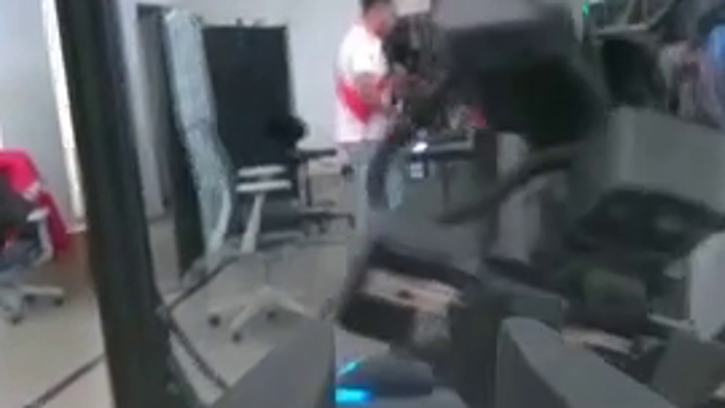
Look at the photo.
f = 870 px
Comparing point 567,114 with point 229,89, the object at greater depth is point 229,89.
Relative to point 291,387, point 71,328 is further back by 484.1 cm.
Measured point to point, point 216,216 and point 567,114 are 462.8 cm apart.
